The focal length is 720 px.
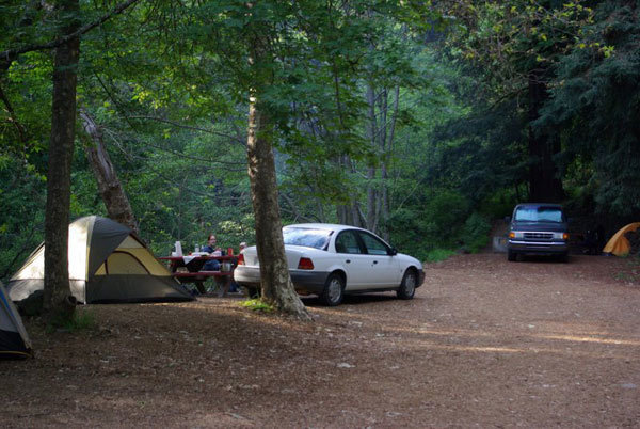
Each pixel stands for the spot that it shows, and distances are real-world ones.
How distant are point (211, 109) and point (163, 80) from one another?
138 cm

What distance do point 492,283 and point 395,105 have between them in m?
12.9

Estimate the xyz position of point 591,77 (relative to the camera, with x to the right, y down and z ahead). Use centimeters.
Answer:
(799, -403, 2112)

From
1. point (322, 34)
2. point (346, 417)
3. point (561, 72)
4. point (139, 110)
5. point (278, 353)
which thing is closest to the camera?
point (346, 417)

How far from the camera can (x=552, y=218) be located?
82.1 ft

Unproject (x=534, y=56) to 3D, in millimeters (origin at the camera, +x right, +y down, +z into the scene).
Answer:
(7560, -5572, 25250)

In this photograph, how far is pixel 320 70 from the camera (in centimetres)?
803

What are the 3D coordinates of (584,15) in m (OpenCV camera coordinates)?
(8.28, -6.24, 22.52)

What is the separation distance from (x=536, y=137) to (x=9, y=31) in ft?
73.7

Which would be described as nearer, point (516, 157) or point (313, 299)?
point (313, 299)

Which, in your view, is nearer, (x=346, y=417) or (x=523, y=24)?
(x=346, y=417)

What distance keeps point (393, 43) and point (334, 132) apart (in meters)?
1.20

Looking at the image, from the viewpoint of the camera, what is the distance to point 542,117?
82.4 ft

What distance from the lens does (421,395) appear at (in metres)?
7.19

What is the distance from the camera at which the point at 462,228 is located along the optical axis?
31109 mm

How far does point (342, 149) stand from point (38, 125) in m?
6.36

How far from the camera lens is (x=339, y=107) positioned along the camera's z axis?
7664mm

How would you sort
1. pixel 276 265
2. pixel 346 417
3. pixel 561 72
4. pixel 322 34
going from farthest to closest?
pixel 561 72, pixel 276 265, pixel 322 34, pixel 346 417

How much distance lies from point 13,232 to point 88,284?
1488 centimetres

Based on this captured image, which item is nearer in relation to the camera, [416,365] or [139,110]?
[416,365]

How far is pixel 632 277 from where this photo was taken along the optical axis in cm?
2108

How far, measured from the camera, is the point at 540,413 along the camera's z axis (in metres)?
6.52

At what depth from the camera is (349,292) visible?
14.5 meters
